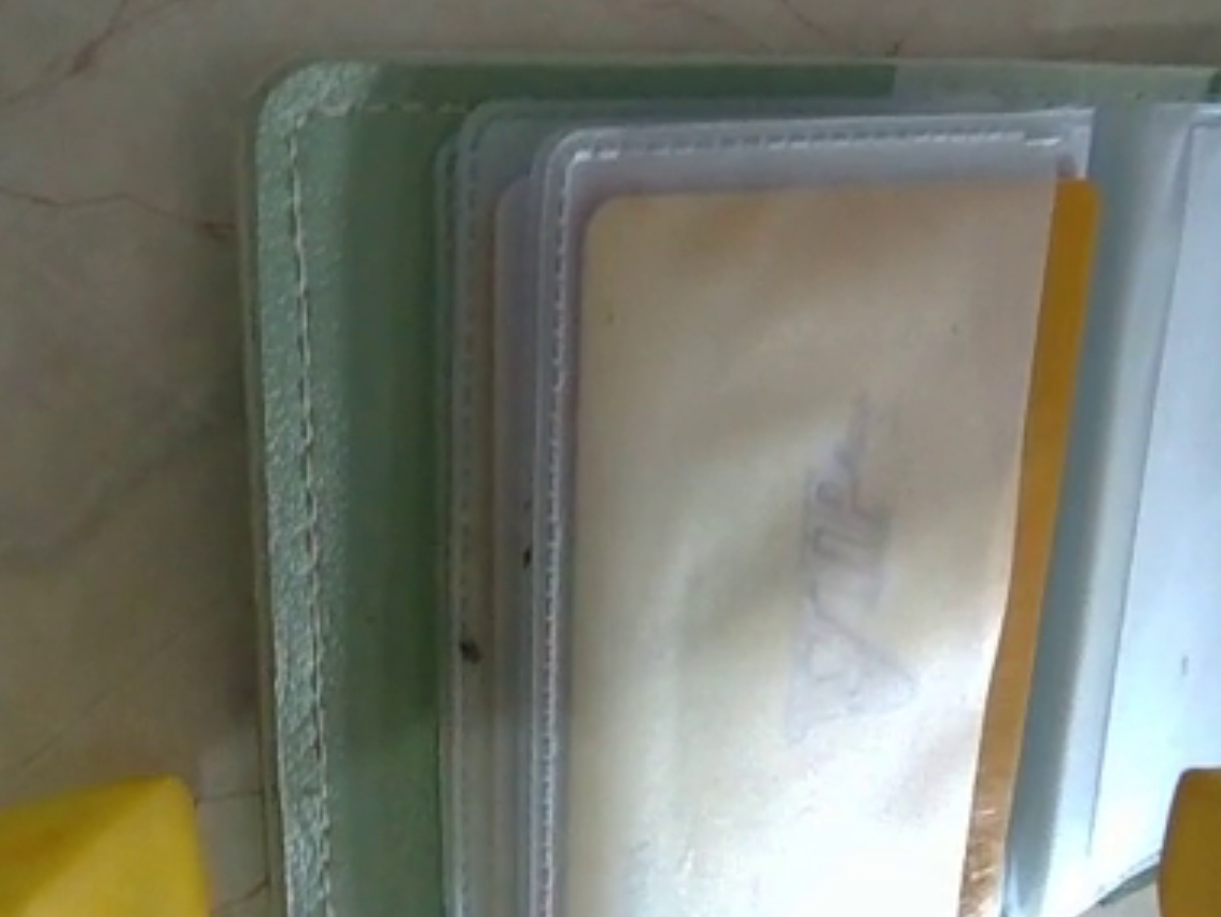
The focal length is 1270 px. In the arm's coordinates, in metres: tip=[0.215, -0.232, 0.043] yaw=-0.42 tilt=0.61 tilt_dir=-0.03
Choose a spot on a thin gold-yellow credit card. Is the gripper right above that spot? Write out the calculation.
Thin gold-yellow credit card: at (786, 650)
Where the gripper would land: (581, 754)
Error right in the picture: about 0.019 m
Error up in the picture: about 0.005 m
Picture right, in the arm's axes = (cos(yaw), sin(yaw)) = (cos(-0.42), sin(-0.42)) = (0.913, -0.408)
Picture up, in the arm's axes = (-sin(yaw), cos(yaw)) = (0.408, 0.913)
Move = error right * picture right + error up * picture up = 0.019 * (0.913, -0.408) + 0.005 * (0.408, 0.913) = (0.019, -0.003) m
Target = tip + move = (0.215, -0.232) + (0.019, -0.003) = (0.234, -0.235) m
Length of the move = sqrt(0.019^2 + (-0.003)^2) = 0.019 m
Lined up (within 0.02 m)? 0.019 < 0.02, so yes
